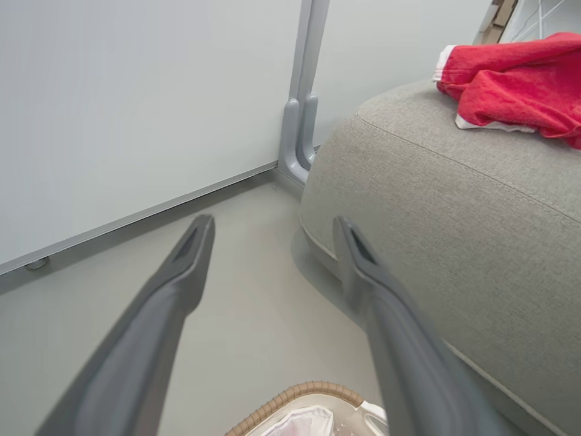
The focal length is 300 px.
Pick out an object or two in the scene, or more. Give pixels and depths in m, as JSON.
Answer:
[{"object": "red garment", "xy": [525, 85], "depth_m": 0.356}, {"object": "grey post", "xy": [301, 121], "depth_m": 0.726}, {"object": "seat", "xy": [483, 242], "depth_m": 0.328}, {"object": "white panel wall", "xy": [58, 121], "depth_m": 0.358}]

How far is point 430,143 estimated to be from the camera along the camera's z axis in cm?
36.3

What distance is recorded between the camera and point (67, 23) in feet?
1.010

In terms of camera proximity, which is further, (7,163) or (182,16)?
(182,16)

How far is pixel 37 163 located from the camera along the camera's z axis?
0.367 m

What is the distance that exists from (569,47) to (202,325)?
1.975 feet

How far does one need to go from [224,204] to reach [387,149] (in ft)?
1.426

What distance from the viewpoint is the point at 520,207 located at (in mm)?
312

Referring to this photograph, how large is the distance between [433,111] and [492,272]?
21.1 cm

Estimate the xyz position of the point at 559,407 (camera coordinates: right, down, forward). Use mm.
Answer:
(297, 210, 334)

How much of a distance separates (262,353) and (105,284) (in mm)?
303

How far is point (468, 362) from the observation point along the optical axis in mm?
389

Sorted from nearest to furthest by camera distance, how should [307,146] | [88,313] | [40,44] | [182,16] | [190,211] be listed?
[40,44]
[182,16]
[88,313]
[190,211]
[307,146]

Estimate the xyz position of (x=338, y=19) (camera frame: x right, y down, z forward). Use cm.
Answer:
(10.5, -42.9, 62.5)

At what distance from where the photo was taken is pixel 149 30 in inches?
14.88

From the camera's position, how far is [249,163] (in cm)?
68.4

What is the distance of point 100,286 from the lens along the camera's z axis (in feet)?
1.616

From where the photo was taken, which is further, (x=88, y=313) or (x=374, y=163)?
(x=88, y=313)
